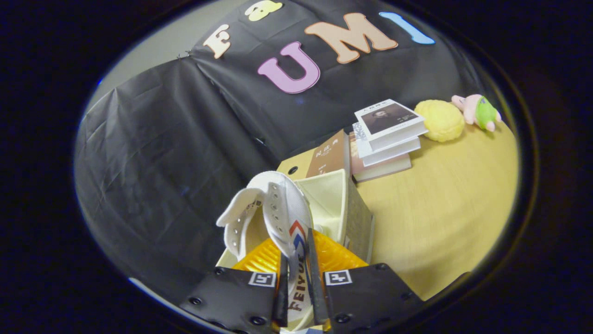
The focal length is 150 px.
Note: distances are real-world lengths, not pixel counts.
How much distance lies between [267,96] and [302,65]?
323 millimetres

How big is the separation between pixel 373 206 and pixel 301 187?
7.21 inches

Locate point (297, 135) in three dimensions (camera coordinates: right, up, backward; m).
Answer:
(-0.019, 0.284, -0.982)

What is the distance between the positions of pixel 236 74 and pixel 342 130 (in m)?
0.852

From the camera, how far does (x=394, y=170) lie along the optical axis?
35.5cm

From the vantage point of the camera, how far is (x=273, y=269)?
0.078 meters

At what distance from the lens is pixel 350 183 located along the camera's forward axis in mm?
201

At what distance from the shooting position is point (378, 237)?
0.255 metres

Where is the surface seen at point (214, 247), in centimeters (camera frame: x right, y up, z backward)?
(-43.2, -42.5, -58.7)

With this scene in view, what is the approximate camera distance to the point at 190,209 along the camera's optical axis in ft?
1.891

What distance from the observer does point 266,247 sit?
10.6 centimetres

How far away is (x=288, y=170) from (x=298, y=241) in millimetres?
657

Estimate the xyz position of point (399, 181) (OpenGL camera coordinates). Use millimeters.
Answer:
(251, -25, -327)

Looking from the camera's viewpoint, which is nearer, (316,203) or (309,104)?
(316,203)

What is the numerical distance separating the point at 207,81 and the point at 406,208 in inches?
54.71

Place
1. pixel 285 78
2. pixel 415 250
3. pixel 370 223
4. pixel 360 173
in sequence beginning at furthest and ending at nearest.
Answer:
pixel 285 78, pixel 360 173, pixel 370 223, pixel 415 250

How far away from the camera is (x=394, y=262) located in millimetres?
188

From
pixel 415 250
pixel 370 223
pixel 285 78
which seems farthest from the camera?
pixel 285 78

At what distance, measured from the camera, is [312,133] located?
3.085ft

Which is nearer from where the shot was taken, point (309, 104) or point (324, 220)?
point (324, 220)

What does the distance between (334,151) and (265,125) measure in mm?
680

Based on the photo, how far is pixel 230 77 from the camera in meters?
0.780

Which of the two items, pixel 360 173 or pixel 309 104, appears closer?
pixel 360 173
